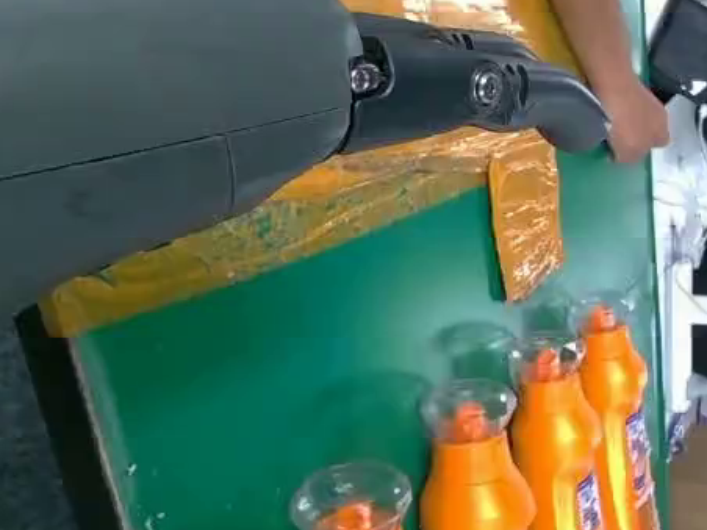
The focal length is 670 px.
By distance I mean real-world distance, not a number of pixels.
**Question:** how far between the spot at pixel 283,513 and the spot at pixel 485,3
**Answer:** about 39.1 cm

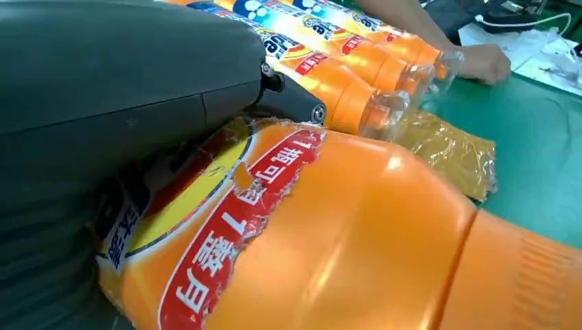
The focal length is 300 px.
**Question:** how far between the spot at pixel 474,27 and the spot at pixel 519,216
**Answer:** about 48.7 cm

